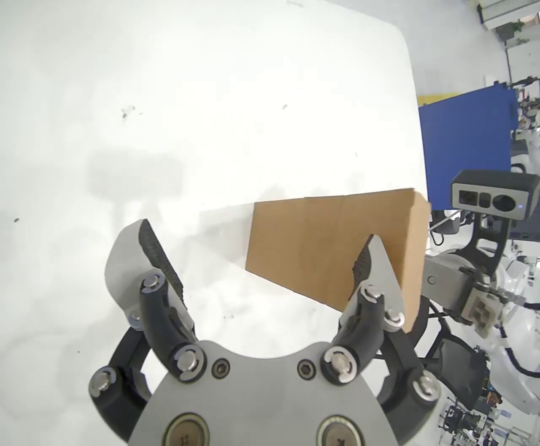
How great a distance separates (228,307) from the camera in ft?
0.744

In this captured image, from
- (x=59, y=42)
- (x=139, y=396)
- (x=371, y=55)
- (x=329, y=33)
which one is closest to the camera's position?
(x=139, y=396)

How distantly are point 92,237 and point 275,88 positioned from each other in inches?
9.74

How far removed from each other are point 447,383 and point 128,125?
173.0cm

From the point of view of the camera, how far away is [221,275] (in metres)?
0.220

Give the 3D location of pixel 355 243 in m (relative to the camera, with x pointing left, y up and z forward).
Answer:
(-0.061, -0.010, 0.132)

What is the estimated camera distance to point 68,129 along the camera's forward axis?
0.140 m

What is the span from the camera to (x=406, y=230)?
11.5 centimetres

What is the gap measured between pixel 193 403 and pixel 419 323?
178.5cm

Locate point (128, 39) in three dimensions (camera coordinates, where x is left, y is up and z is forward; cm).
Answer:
(11.3, 15.9, 15.5)

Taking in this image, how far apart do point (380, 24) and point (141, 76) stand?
473 mm

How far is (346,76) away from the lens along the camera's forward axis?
1.025 feet

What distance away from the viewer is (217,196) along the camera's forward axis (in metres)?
0.210

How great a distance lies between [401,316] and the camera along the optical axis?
83mm

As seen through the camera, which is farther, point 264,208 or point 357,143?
point 357,143

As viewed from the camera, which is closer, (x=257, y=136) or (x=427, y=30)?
(x=257, y=136)

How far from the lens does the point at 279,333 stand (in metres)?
0.270

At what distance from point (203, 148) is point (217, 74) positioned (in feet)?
0.260

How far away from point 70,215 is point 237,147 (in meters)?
0.160

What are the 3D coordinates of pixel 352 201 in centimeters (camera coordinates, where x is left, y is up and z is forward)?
(-6.2, 1.9, 13.9)

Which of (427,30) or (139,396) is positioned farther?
(427,30)

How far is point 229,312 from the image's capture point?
8.97 inches

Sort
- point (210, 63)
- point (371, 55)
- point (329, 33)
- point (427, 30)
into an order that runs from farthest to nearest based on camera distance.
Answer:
point (427, 30)
point (371, 55)
point (329, 33)
point (210, 63)
